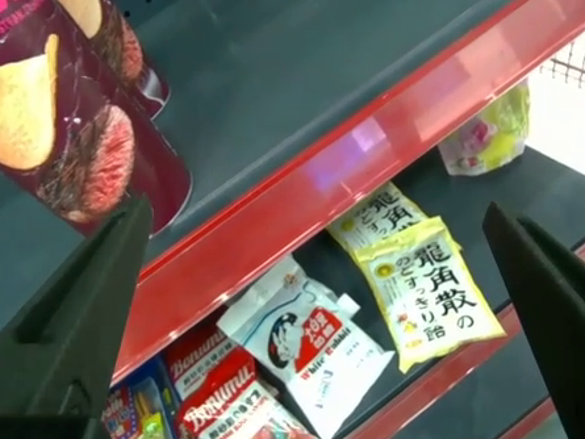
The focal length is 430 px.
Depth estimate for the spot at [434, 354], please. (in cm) 52.5 centimetres.
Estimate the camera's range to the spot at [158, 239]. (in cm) 21.8 centimetres.
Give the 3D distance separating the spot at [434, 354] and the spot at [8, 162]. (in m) 0.490 metres.
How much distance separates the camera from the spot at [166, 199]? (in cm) 21.6 centimetres.
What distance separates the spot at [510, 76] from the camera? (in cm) 25.4 centimetres.
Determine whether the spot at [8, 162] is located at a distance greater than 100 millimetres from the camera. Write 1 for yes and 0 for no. 1
